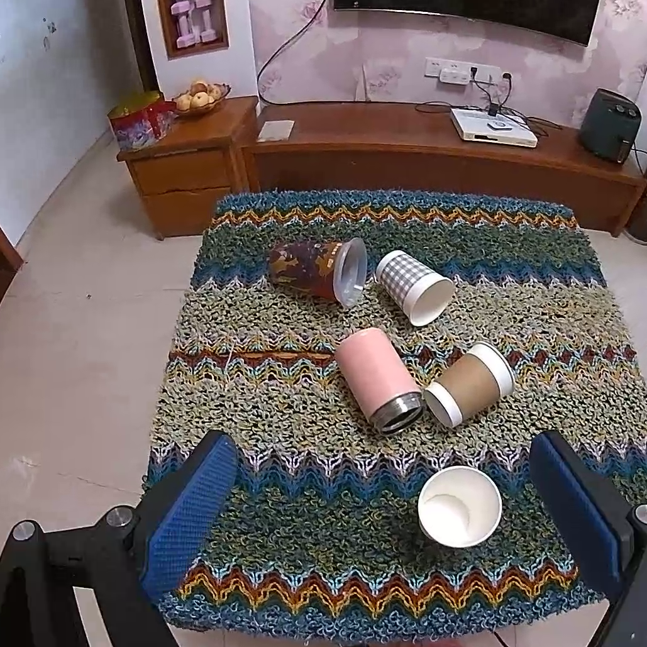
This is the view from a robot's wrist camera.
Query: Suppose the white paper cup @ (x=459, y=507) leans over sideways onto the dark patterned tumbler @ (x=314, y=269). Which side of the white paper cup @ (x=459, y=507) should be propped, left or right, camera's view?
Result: Left.
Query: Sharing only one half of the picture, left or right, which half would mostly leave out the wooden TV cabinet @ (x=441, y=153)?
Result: Left.
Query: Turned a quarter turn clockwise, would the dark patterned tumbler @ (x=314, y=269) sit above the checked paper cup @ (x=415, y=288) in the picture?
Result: Yes.
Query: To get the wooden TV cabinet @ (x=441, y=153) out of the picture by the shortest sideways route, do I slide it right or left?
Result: Right.
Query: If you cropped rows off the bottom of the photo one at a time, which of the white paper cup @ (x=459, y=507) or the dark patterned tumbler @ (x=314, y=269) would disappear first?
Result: The white paper cup.
